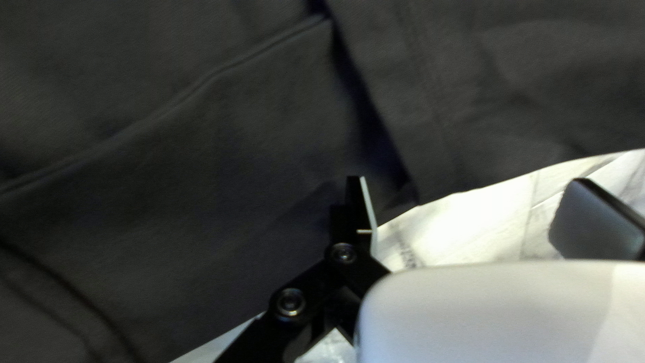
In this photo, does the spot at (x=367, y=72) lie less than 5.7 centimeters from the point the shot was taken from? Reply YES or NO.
NO
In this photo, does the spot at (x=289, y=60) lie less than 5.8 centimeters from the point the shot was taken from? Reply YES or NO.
NO
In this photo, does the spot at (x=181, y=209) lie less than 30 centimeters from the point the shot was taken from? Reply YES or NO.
YES
